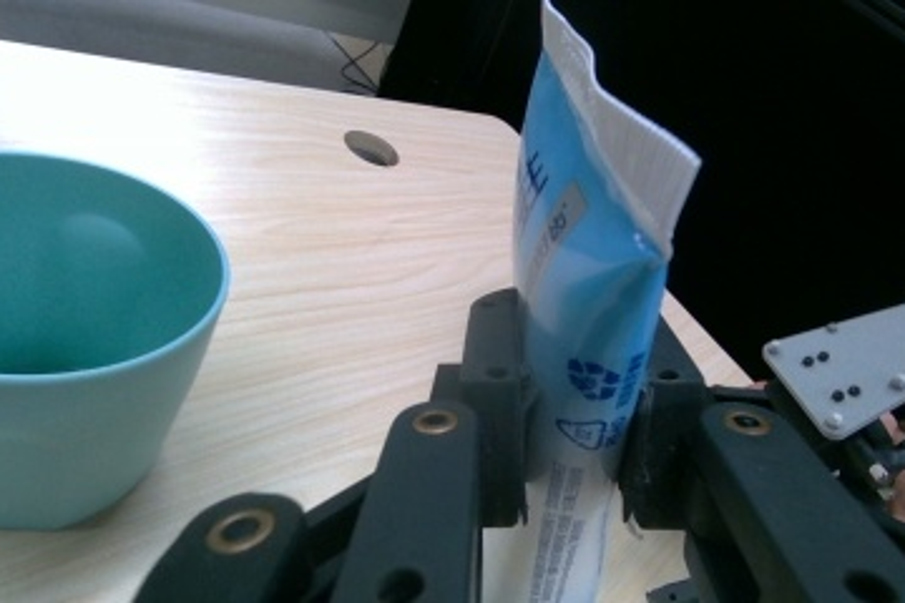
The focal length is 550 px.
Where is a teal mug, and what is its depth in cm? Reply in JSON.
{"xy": [101, 267], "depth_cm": 19.6}
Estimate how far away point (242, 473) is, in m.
0.233
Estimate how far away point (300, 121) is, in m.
0.445
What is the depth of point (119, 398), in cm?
14.2
